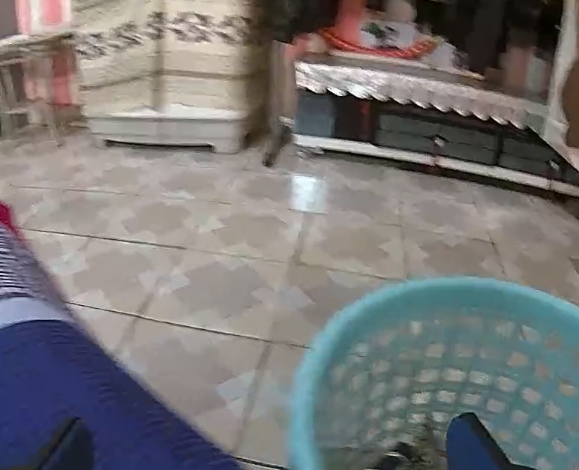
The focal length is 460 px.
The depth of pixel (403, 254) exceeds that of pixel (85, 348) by 109cm.
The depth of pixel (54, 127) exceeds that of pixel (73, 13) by 51cm.
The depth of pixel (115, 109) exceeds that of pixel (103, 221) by 47cm.
